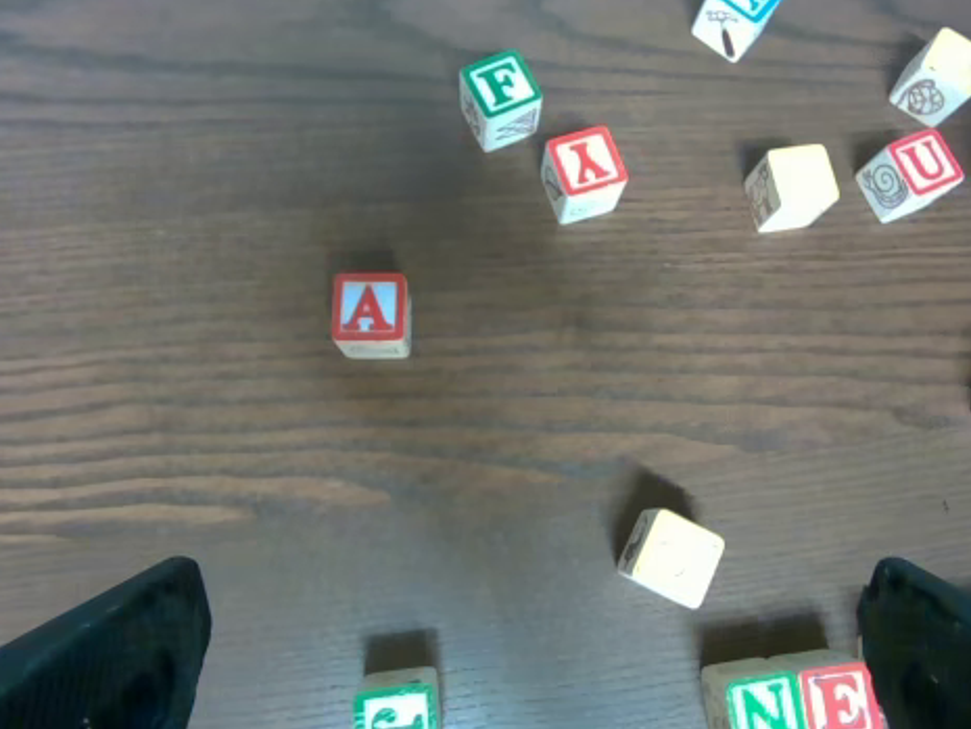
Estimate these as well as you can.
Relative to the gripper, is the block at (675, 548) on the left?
no
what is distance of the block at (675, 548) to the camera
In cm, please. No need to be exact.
27 cm
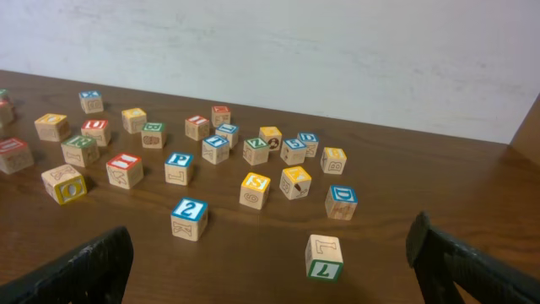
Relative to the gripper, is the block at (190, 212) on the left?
yes
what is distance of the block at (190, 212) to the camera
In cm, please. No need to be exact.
28 cm
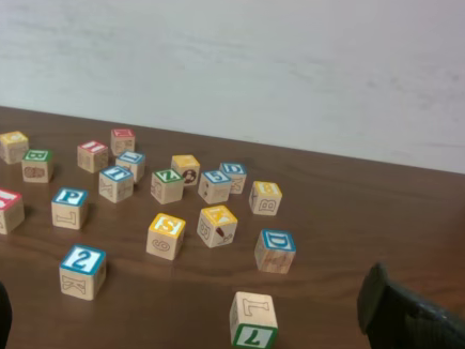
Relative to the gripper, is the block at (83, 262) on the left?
yes
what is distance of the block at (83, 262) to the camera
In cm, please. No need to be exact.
28 cm
